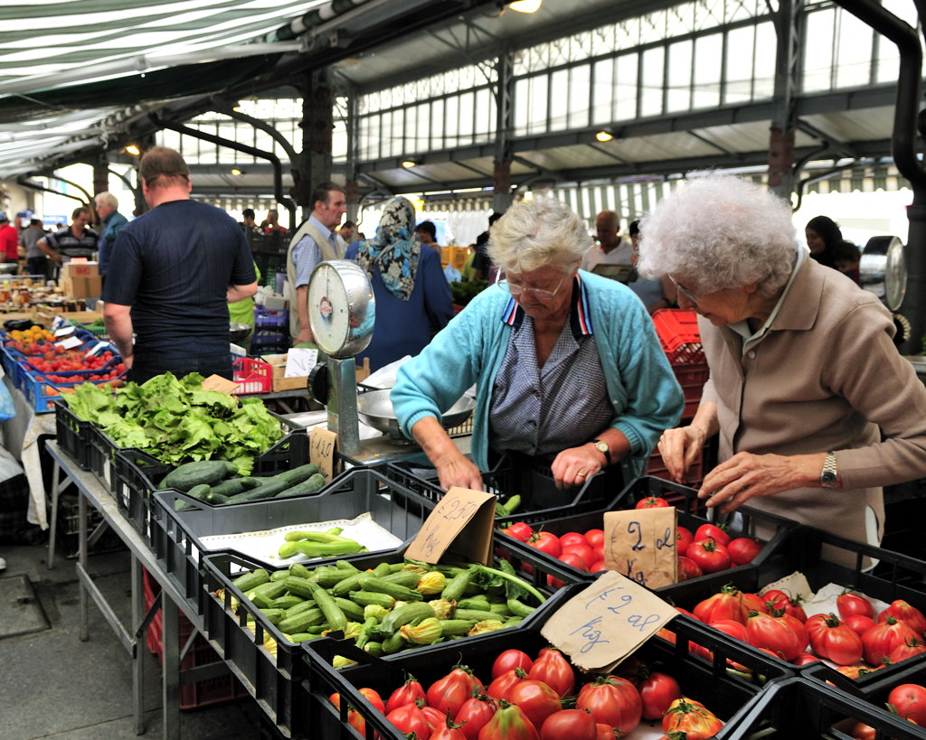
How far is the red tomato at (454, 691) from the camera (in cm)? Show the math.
Opposite edges: (471, 671), (435, 709)
Physical size ≈ 8.4 cm
Size in pixels = √((471 - 435)² + (709 - 671)²) = 52 px
Focal length ≈ 880 px
Depth = focal length × physical size / size in pixels = 880 × 8.4 / 52 = 142.2 cm
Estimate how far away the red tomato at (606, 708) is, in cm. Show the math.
Opposite edges: (581, 688), (641, 719)
Physical size ≈ 10.8 cm
Size in pixels = √((641 - 581)² + (719 - 688)²) = 68 px
Depth = focal length × physical size / size in pixels = 880 × 10.8 / 68 = 139.8 cm
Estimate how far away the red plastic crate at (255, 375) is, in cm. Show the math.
Opposite edges: (233, 375), (272, 375)
Physical size ≈ 20.0 cm
Size in pixels = 272 - 233 = 39 px
Depth = focal length × physical size / size in pixels = 880 × 20.0 / 39 = 451.3 cm
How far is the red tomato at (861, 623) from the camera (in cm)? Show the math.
Opposite edges: (844, 622), (876, 622)
Physical size ≈ 6.1 cm
Size in pixels = 876 - 844 = 32 px
Depth = focal length × physical size / size in pixels = 880 × 6.1 / 32 = 167.8 cm
